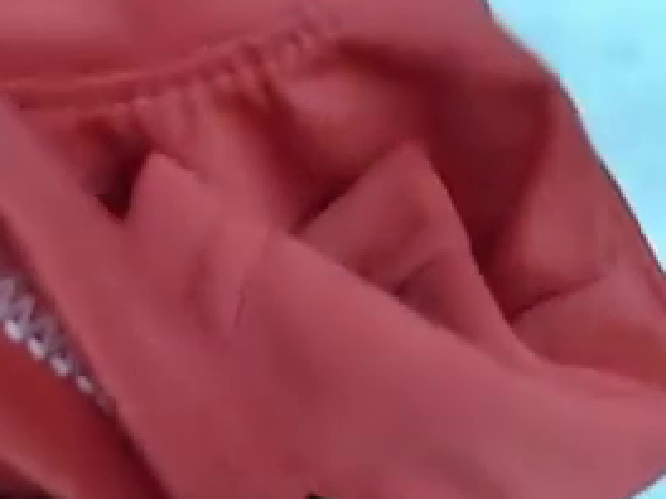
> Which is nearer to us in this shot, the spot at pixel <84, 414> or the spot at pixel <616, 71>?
spot at pixel <84, 414>
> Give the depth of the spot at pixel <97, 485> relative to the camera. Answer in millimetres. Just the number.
110
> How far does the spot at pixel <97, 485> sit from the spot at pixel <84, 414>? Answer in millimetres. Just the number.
7
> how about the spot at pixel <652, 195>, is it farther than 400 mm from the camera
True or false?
false
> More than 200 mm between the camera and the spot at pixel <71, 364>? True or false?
false
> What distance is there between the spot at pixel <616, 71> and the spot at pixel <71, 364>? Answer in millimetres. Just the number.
97
